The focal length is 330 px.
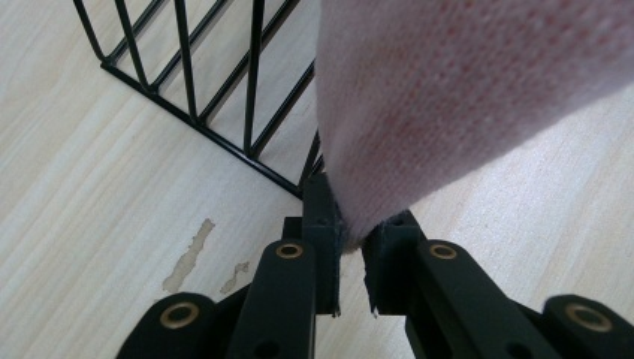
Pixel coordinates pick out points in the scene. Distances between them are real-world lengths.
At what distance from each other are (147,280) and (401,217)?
0.449ft

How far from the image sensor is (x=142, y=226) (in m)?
0.164

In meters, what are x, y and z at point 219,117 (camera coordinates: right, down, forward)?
(-0.051, -0.033, 0.169)

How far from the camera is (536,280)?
0.504 feet

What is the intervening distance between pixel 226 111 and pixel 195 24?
0.054m

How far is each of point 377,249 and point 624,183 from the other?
15.7 cm

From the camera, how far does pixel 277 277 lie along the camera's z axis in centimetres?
6.5

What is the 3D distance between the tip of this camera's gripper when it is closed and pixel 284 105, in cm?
7.5

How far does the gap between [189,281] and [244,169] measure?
0.061 m

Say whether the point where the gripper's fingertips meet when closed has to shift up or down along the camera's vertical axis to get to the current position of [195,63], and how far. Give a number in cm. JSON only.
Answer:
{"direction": "up", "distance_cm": 7.0}

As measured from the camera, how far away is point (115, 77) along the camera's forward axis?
0.573 ft

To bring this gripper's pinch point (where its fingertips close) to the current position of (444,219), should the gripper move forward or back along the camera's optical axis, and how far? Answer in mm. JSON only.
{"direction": "forward", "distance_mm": 46}

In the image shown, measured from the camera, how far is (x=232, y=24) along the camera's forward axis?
0.178 m

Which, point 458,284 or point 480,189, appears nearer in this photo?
point 458,284

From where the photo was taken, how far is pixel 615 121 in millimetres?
163

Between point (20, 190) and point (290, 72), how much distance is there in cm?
15.5

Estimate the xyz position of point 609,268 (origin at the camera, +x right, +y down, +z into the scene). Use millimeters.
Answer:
(139, 42, 153)

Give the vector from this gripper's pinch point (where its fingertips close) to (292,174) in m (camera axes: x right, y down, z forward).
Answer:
(-0.022, -0.010, 0.051)

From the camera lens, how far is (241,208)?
0.535ft

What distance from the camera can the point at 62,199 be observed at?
167mm

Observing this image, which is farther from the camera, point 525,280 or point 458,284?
point 525,280

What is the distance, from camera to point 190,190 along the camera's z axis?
16.5cm

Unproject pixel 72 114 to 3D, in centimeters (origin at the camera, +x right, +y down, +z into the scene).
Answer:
(-13.2, -3.5, 17.4)
